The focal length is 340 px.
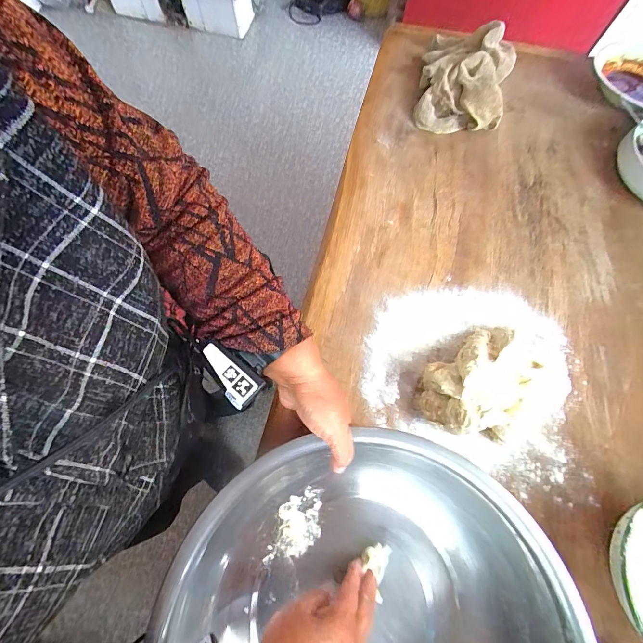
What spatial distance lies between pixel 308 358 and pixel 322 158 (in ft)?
4.93

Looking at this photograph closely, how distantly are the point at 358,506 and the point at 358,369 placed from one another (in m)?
0.18

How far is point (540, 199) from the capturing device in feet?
1.94

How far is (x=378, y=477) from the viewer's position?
0.41m

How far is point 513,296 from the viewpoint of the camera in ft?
1.72

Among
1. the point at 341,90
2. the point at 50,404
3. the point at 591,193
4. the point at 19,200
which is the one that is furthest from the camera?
the point at 341,90

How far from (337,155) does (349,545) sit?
1.60 meters

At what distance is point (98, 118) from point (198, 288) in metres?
0.14

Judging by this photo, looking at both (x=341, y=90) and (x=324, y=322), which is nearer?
(x=324, y=322)

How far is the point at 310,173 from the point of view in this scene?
1599mm

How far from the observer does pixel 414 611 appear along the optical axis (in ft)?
1.28

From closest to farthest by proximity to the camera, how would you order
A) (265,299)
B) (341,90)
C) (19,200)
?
(19,200), (265,299), (341,90)

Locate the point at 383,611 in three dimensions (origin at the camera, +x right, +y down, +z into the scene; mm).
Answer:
(73, 341, 396)

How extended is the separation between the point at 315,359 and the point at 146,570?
3.761 ft

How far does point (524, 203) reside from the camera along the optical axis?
0.59 m

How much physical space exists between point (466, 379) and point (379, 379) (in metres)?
0.12

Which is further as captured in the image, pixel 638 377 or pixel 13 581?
pixel 638 377

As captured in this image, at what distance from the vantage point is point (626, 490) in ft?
1.41

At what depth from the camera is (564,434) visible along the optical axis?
45.6 cm

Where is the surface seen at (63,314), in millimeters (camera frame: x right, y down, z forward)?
(-154, -4, 201)

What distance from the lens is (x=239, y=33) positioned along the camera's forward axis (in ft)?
6.20

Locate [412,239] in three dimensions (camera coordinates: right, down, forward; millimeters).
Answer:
(153, -139, 569)

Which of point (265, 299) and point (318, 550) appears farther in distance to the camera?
point (318, 550)
